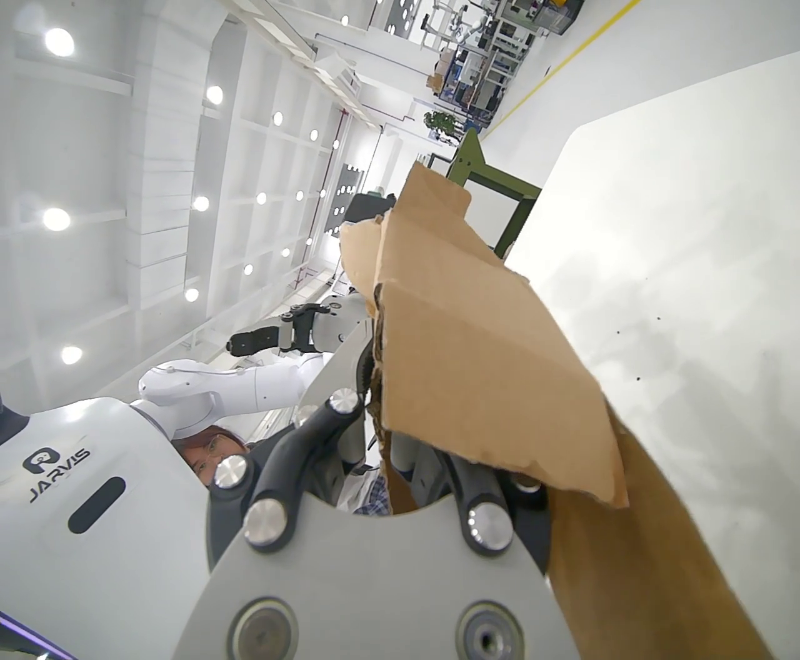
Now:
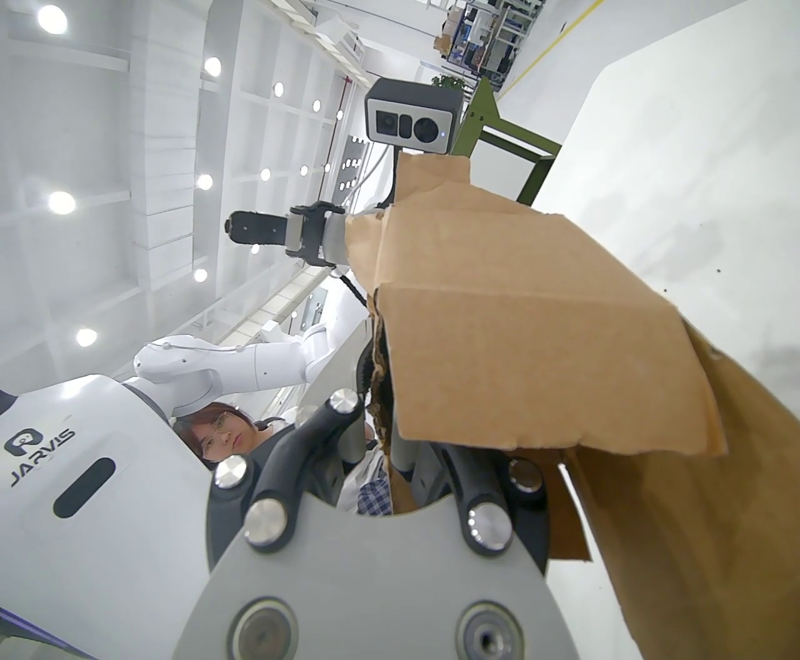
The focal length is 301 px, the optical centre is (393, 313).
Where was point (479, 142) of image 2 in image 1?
[467, 181]
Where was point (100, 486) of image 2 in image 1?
[111, 504]
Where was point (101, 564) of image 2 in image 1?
[110, 579]
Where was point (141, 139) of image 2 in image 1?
[140, 160]
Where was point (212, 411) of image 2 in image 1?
[206, 434]
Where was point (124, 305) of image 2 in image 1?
[111, 323]
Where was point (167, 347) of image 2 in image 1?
[171, 371]
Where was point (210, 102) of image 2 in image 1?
[211, 128]
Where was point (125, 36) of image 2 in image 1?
[130, 62]
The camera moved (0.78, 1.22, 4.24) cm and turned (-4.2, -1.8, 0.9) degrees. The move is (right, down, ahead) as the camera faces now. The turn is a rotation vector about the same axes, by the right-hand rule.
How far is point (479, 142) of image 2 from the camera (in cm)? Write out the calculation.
In image 1: (467, 181)
Lens distortion: small
With the camera's turn undone = (467, 181) rotated by (4.2, 1.8, -0.9) degrees = (478, 151)
Shift in y = 151 - 142 = 9 px, too small to triangulate
Depth by eye ≈ 97.5 cm
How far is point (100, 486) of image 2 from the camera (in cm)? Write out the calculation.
In image 1: (111, 504)
Lens distortion: too large to triangulate
Depth by eye ≈ 29.5 cm
